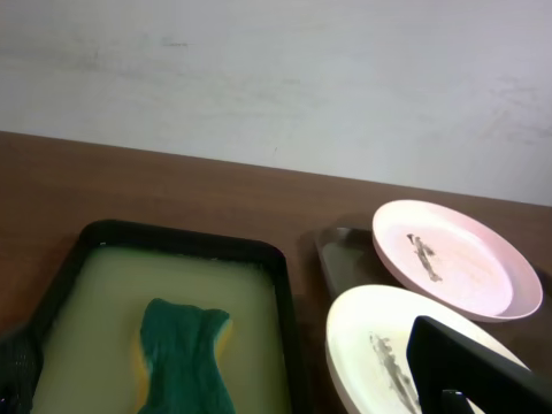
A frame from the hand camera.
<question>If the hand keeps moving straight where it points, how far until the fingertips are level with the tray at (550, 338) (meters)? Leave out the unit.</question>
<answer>0.207</answer>
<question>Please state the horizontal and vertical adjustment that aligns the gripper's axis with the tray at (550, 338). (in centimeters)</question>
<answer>32.5 right, then 21.1 down</answer>
